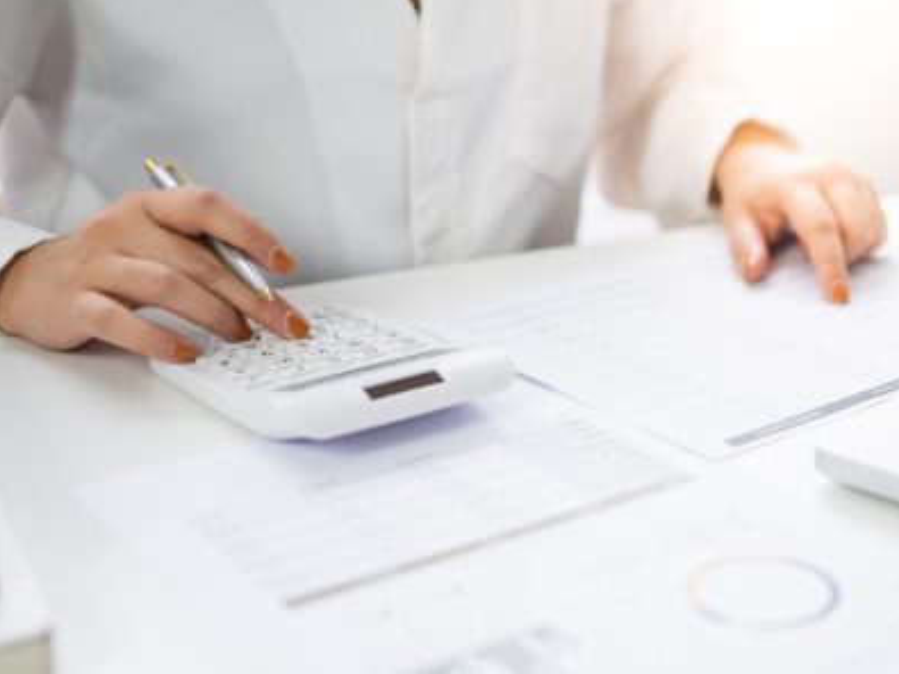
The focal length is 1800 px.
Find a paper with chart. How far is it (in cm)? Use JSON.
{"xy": [749, 340], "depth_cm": 81.5}
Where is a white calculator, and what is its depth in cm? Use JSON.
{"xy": [337, 376], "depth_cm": 70.6}
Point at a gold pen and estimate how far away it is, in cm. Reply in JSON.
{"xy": [219, 247], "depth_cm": 77.8}
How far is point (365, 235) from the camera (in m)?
1.022
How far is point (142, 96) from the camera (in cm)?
95.5
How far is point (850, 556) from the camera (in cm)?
61.1
